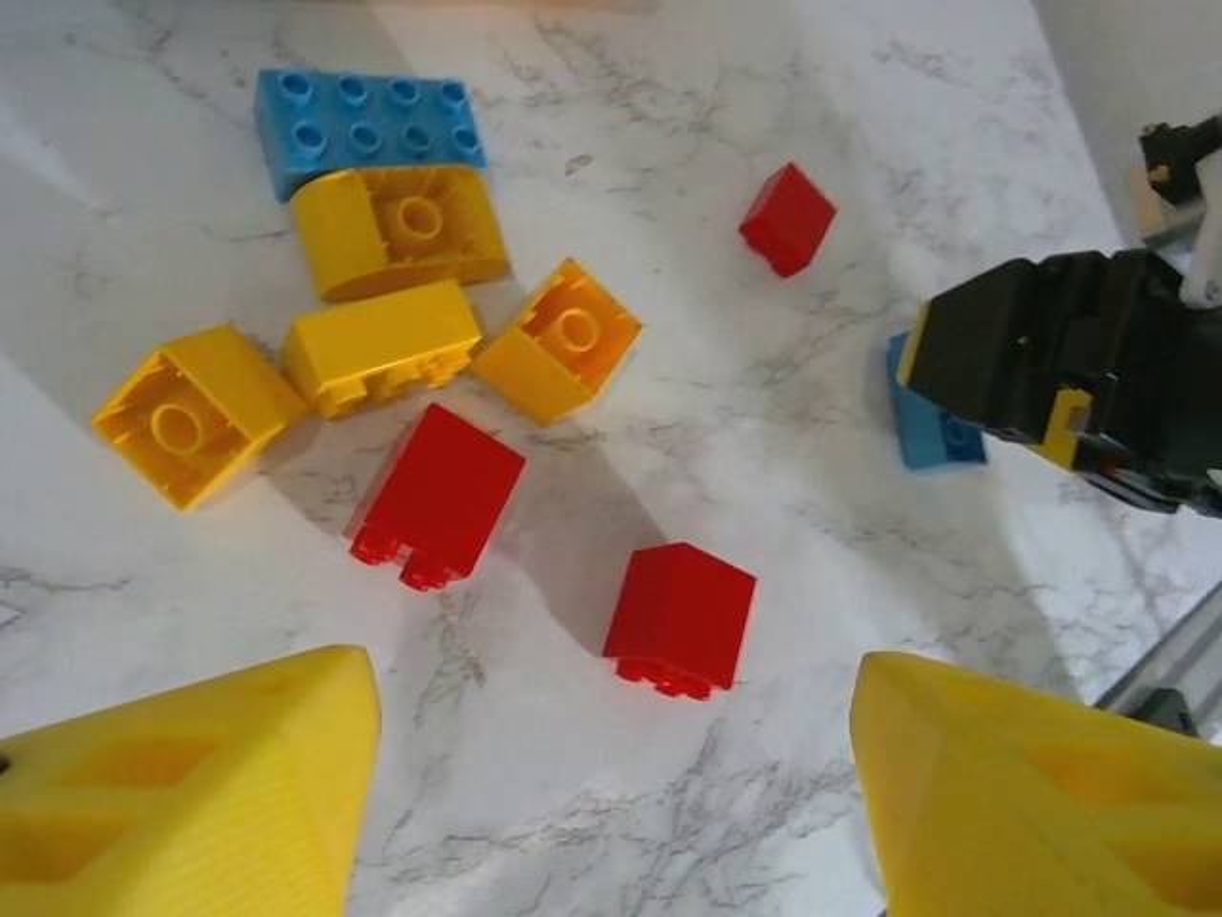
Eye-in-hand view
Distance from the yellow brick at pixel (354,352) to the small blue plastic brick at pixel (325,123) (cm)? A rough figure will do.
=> Around 7 centimeters
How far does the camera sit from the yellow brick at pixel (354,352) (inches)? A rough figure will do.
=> Around 8 inches
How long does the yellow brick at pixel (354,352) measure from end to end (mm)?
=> Around 53 millimeters
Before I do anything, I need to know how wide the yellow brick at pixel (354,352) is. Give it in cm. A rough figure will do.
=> Around 3 centimeters
